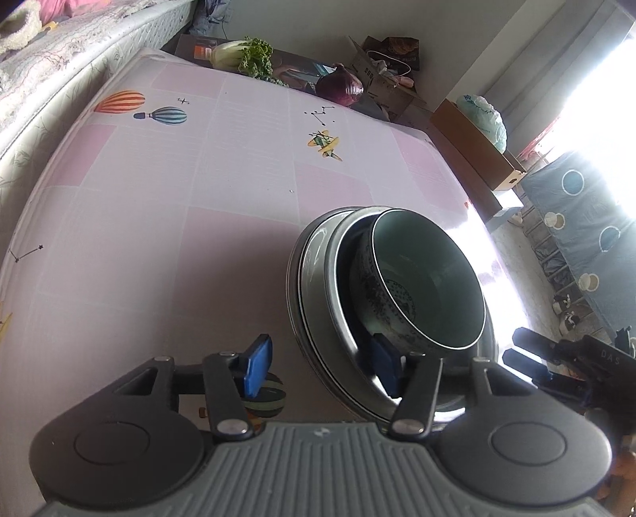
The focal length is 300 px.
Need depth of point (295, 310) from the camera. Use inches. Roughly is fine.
6 in
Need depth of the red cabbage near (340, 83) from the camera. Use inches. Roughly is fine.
21 in
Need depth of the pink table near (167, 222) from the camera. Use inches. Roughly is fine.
8 in
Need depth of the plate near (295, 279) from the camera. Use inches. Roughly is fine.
6 in
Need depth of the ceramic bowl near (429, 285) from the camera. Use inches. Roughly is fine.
9 in
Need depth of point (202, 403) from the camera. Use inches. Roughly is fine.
6 in
